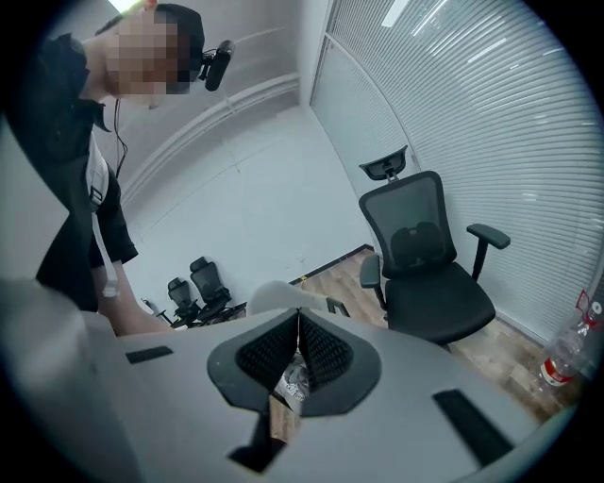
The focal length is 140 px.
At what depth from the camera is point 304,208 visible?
2148mm

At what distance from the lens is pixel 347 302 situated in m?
1.449

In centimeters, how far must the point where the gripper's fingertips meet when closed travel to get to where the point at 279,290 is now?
72.9

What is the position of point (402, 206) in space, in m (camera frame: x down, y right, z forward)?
(-0.213, 0.617, 0.752)

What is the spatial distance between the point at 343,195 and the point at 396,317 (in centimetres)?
190.3

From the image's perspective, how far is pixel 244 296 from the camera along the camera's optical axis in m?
2.369

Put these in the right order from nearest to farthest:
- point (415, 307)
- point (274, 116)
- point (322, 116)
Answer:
point (415, 307)
point (322, 116)
point (274, 116)

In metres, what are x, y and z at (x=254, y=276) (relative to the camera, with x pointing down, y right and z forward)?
(0.608, -0.794, 2.328)

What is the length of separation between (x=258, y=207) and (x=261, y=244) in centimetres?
59.7

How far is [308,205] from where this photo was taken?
7.021ft

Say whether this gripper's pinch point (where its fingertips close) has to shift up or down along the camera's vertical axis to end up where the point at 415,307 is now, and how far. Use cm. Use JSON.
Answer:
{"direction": "down", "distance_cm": 26.5}

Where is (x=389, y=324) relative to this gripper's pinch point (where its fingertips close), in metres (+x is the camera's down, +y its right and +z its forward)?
(0.346, 0.425, 0.453)

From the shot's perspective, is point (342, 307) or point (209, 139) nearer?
point (342, 307)

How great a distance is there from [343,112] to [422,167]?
1.004m

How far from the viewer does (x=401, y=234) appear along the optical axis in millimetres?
763

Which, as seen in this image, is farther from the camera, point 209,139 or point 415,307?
point 209,139

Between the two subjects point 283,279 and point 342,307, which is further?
point 283,279

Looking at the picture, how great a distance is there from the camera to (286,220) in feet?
7.153

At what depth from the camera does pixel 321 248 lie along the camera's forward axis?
2301 mm

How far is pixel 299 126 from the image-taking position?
6.169ft

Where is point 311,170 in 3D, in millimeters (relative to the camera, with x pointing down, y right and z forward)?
(-1071, 163, 2026)

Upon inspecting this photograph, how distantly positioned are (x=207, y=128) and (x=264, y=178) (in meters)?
1.179

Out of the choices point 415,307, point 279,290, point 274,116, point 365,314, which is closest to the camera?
point 415,307

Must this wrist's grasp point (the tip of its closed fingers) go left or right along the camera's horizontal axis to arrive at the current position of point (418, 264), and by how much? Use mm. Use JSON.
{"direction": "right", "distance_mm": 730}

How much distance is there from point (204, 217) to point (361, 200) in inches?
92.64

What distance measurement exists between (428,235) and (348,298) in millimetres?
1087

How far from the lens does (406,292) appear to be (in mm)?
658
